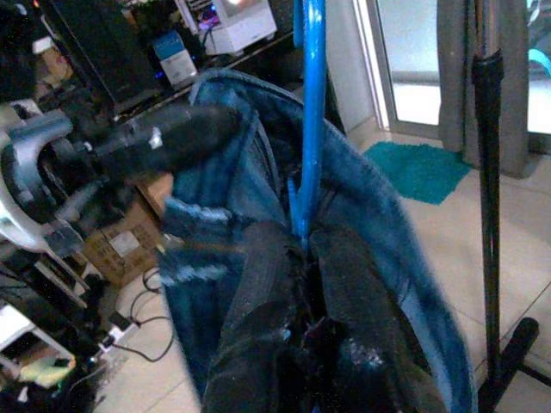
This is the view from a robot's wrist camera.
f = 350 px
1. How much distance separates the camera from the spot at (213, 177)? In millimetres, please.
183 millimeters.
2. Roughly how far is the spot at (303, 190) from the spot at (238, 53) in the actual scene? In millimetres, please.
1306 millimeters.
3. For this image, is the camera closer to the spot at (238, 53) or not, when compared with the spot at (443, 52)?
No.
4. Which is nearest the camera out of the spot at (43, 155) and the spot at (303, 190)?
The spot at (303, 190).
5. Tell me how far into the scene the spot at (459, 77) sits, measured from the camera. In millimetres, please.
1093 millimeters.
